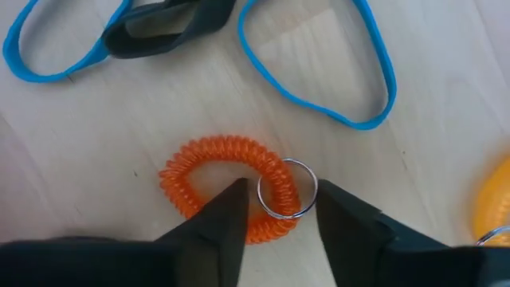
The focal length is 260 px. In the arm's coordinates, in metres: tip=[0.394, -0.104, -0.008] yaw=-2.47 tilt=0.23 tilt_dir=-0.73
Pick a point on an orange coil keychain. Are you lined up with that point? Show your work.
Orange coil keychain: pixel (491, 226)
Going straight down, the gripper lands at: (281, 191)
Offset right in the picture ≈ 0.082 m
Offset up in the picture ≈ -0.013 m
Picture right, in the arm's axes = (cos(yaw), sin(yaw)) = (cos(-2.47), sin(-2.47)) = (-0.783, -0.622)
Picture up, in the arm's axes = (-sin(yaw), cos(yaw)) = (0.622, -0.783)
Move = offset right * picture right + offset up * picture up = 0.082 * (-0.783, -0.622) + (-0.013) * (0.622, -0.783) = (-0.072, -0.041) m
Goal = tip + move = (0.394, -0.104) + (-0.072, -0.041) = (0.322, -0.145) m
Length of the move = sqrt((-0.072)^2 + (-0.041)^2) = 0.083 m
Lined up (within 0.02 m)? 0.083 >= 0.02, so no
